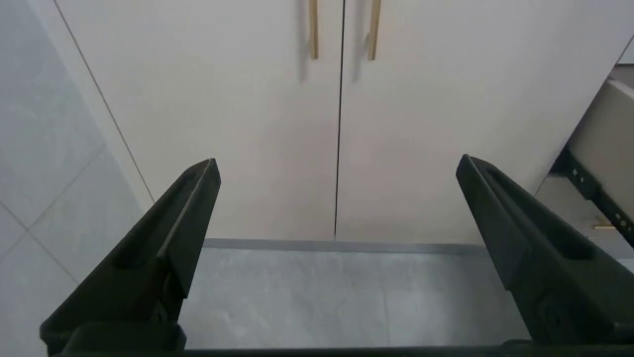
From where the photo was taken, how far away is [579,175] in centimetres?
54.4

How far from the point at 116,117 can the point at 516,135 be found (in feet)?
2.340

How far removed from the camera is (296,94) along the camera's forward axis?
1.719 ft

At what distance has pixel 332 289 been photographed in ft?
2.633

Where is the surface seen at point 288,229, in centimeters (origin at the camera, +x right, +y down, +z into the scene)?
(-6.5, 10.4, 75.5)

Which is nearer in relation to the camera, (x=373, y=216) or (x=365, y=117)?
(x=365, y=117)

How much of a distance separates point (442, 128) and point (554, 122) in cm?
18.7

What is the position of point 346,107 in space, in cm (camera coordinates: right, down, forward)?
(5.0, -13.1, 53.7)

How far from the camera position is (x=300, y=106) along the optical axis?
1.768 ft

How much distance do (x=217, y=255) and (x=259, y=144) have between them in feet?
1.390

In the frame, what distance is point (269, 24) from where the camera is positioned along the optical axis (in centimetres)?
45.2

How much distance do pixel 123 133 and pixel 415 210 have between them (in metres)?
0.607

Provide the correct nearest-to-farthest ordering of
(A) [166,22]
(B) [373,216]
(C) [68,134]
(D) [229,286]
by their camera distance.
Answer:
(A) [166,22]
(C) [68,134]
(B) [373,216]
(D) [229,286]

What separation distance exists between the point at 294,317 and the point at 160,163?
45.8 cm

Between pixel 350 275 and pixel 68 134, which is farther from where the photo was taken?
pixel 350 275

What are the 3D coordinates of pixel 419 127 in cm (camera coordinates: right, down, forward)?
(18.0, -10.1, 55.7)

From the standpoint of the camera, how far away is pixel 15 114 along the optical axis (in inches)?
17.00

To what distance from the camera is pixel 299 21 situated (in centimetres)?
44.7

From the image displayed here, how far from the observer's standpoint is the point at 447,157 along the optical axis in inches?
23.47

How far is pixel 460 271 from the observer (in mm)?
824

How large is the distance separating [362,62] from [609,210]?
1.466ft

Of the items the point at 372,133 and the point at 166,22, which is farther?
the point at 372,133

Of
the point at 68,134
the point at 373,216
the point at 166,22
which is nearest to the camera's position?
the point at 166,22
